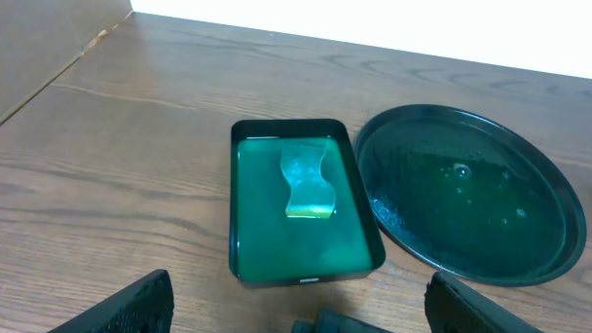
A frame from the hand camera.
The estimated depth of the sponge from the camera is 458 mm.
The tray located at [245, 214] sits 352 mm from the gripper's fingertips.
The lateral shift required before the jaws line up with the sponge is 9 mm right.
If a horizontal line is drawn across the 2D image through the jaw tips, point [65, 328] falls below it.
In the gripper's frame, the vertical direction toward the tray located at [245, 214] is down.
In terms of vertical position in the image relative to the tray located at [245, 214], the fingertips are further down.
